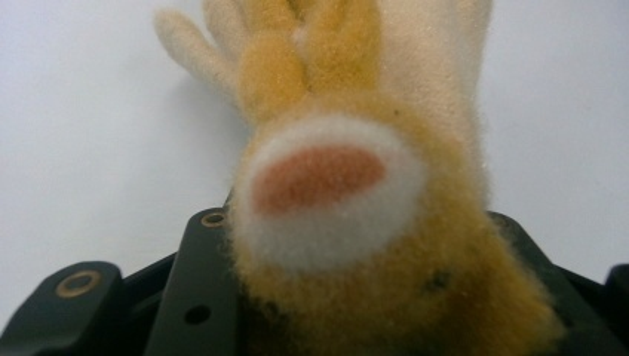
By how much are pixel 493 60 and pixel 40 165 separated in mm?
199

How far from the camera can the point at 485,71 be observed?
0.475ft

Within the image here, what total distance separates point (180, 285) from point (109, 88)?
0.114 meters

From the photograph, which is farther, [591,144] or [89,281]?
[591,144]

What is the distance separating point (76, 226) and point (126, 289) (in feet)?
0.254

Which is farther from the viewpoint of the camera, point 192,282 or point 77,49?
point 77,49

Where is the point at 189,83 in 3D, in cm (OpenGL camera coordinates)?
(-5.5, 4.1, -13.9)

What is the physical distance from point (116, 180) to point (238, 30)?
8.0 centimetres

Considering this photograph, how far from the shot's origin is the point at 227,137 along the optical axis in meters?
0.135

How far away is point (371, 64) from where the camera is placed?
7.4 centimetres

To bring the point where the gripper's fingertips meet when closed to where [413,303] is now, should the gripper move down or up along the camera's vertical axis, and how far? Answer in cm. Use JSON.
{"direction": "down", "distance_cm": 2.1}

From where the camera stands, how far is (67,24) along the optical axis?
14.2 centimetres

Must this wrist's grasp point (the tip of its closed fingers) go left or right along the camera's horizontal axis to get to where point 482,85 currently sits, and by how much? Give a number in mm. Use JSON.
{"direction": "right", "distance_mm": 65}

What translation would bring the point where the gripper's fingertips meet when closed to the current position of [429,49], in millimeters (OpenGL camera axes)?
(17, 32, 38)

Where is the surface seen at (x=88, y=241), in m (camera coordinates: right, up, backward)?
(-0.088, -0.024, -0.124)

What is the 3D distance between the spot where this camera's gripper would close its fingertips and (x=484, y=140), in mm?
71

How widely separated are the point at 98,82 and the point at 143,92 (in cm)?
2.0

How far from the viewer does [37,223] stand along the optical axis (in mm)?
125

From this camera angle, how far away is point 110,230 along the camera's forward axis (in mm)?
126

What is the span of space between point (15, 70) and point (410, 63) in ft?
0.537

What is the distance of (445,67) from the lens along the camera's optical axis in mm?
73

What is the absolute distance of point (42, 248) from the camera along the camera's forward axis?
123mm

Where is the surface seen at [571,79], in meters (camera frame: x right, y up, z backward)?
(0.118, 0.045, -0.146)

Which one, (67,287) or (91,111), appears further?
(91,111)

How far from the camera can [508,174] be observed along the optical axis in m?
0.137
